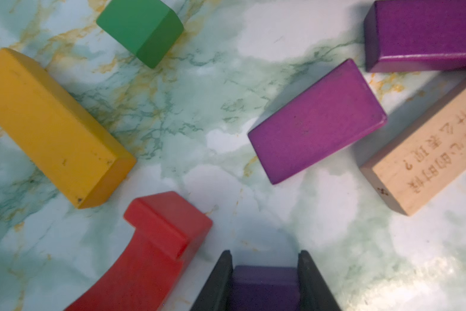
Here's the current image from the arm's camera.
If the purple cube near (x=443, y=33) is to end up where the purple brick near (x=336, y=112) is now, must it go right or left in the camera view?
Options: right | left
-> left
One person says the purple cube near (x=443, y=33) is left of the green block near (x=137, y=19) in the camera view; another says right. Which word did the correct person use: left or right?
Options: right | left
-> right
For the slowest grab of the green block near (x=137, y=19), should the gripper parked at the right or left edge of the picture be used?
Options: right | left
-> right
